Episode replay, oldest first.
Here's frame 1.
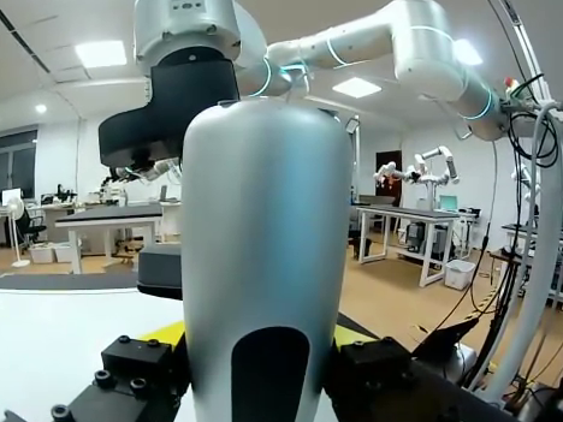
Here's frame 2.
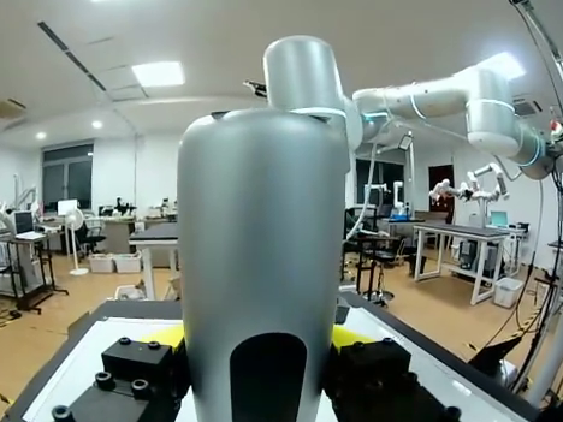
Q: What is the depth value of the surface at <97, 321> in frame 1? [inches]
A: Around 9.6 inches
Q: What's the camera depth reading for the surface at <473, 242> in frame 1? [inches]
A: Around 153.7 inches
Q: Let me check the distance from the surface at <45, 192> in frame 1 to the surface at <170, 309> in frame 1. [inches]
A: Around 220.0 inches
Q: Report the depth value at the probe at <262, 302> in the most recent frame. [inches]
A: Around 2.7 inches
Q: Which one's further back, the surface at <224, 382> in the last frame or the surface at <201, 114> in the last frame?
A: The surface at <201, 114> in the last frame
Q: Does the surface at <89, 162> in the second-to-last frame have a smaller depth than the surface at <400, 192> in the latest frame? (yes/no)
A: Yes
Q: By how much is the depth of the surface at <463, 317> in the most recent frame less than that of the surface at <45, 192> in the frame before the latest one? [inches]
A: 65.2 inches
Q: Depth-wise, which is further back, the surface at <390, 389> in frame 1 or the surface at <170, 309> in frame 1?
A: The surface at <170, 309> in frame 1
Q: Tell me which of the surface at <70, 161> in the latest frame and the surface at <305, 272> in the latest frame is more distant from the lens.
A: The surface at <70, 161> in the latest frame
